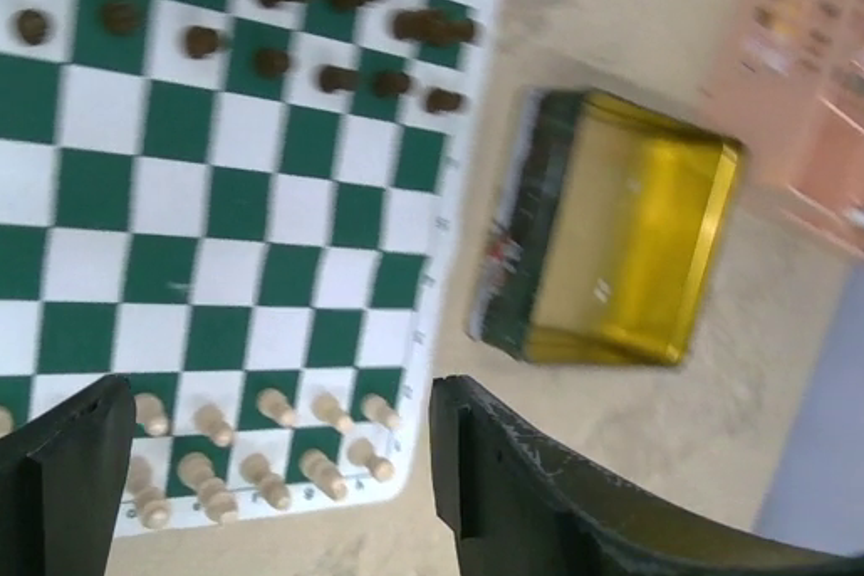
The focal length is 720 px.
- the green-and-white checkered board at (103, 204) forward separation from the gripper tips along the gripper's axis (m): 0.173
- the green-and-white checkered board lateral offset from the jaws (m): 0.100 left
